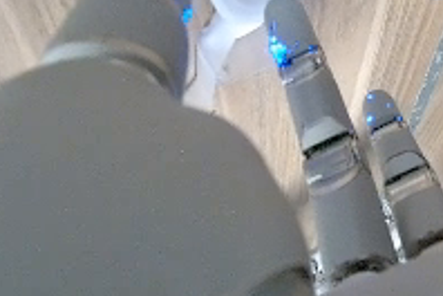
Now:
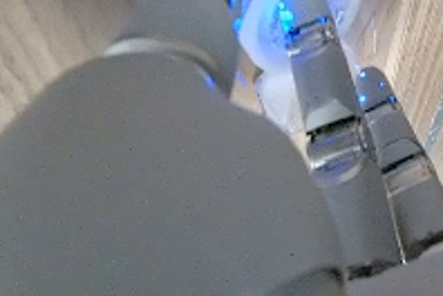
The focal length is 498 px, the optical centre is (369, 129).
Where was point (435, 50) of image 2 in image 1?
[420, 21]
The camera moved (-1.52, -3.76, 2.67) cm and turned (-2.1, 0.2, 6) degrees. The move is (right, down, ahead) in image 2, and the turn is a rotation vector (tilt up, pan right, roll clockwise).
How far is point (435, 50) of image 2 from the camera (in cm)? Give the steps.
In image 1: (420, 21)
Lens distortion: small, but non-square pixels can throw off triangulation
Depth ≈ 30.1 cm
